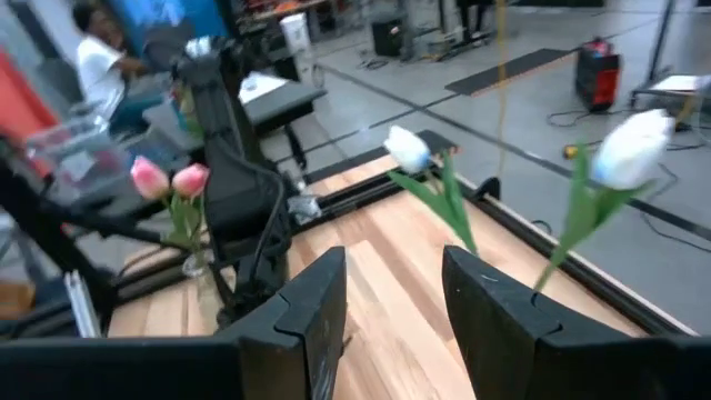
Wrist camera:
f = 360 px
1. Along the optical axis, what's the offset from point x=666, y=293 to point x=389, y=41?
Around 421 cm
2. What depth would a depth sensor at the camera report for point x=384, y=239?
Around 71 cm
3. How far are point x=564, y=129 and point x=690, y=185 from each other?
Around 97 cm
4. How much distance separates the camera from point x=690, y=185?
Around 199 cm
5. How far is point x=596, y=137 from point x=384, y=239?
Around 260 cm
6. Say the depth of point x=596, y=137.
Around 261 cm
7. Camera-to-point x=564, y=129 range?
Around 280 cm
